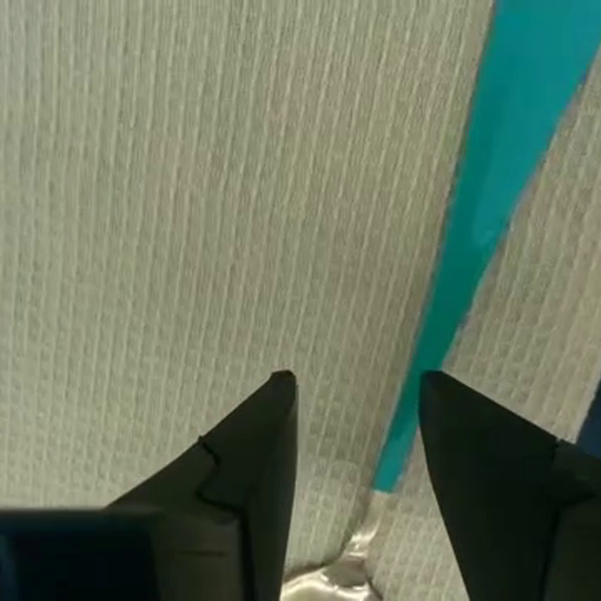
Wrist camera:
To aim the arm at the teal handle located at (548,32), jog it 0.03 m right and 0.07 m up.
The forward distance from the fingertips along the gripper's pointing direction to the teal handle located at (548,32) is 0.01 m.
